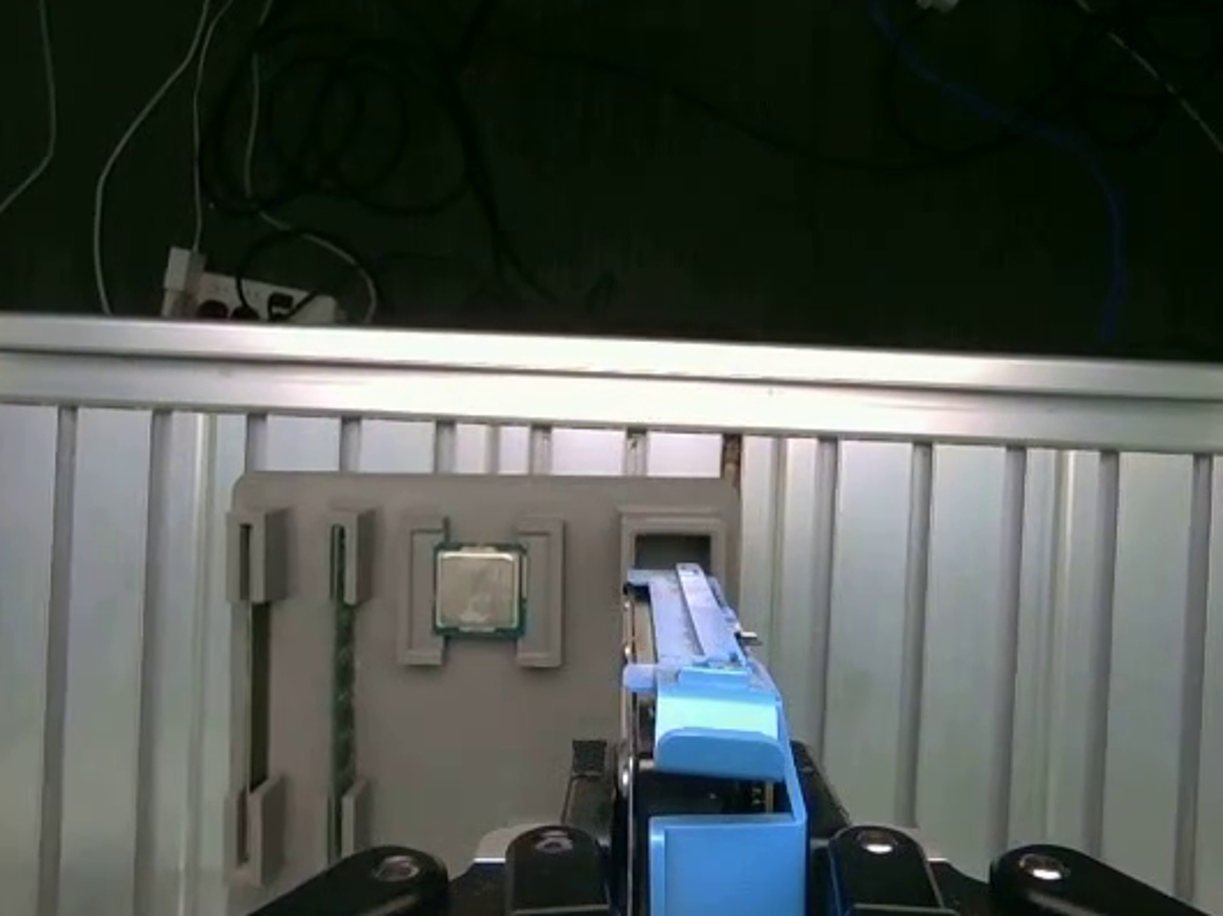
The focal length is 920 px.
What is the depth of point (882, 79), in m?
1.22
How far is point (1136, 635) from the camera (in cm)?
38.3
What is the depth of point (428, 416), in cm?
38.2
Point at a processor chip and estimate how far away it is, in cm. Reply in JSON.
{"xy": [478, 577], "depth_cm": 36.0}
